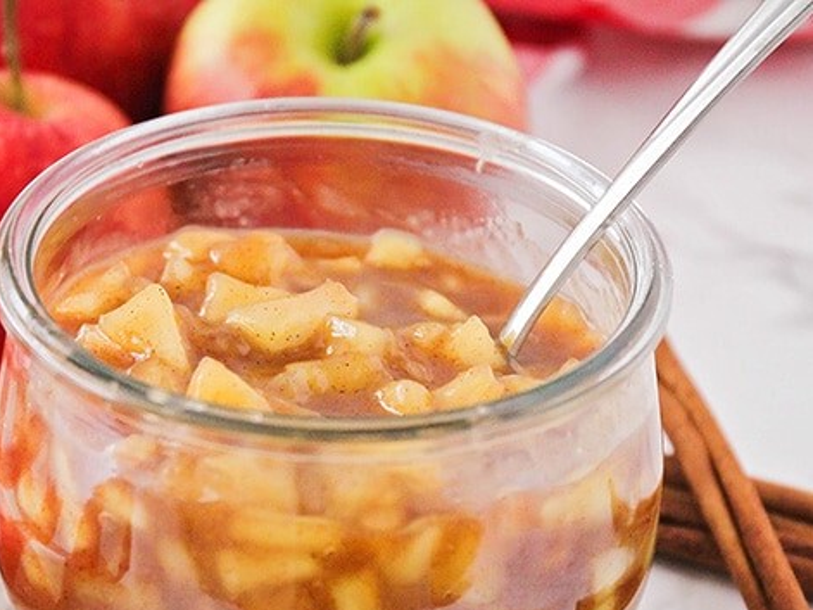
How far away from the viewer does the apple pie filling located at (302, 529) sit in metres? 0.337 meters
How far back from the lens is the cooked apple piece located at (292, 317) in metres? 0.385 meters
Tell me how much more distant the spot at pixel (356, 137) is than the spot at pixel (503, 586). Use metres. 0.073 meters
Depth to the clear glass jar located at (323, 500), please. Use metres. 0.337 meters
